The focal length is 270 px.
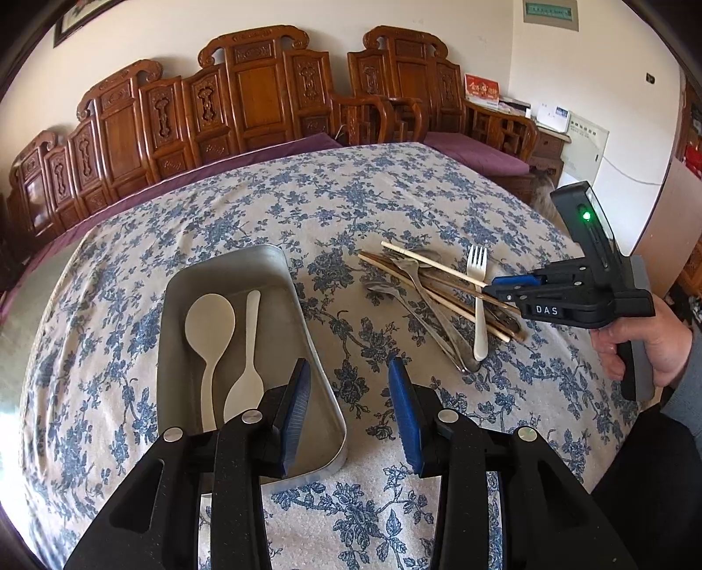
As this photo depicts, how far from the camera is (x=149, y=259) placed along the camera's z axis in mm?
339

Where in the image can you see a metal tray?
(303, 334)

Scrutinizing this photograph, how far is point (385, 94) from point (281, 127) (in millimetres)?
572

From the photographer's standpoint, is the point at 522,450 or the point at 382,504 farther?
the point at 382,504

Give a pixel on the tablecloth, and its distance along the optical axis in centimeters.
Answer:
[351, 210], 39.4 centimeters

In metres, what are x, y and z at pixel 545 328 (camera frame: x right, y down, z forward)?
(0.217, 0.033, 0.242)

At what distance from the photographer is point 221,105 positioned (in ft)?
2.903

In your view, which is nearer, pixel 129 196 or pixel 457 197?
pixel 457 197

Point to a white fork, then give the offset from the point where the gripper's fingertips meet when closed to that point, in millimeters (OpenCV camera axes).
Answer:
(479, 302), offset (133, -31, 127)

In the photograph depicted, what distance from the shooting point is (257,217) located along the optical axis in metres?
0.397

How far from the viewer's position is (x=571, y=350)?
220 mm

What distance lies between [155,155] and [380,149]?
1.057 meters

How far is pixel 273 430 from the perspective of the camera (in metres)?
0.073

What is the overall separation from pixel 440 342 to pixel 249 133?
1.241 metres

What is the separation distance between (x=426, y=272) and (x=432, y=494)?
8.95 inches

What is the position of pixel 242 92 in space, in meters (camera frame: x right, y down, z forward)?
(-0.493, -0.939, 0.888)

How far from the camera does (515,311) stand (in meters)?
0.247

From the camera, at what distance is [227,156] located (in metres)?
1.035

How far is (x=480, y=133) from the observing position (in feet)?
3.923
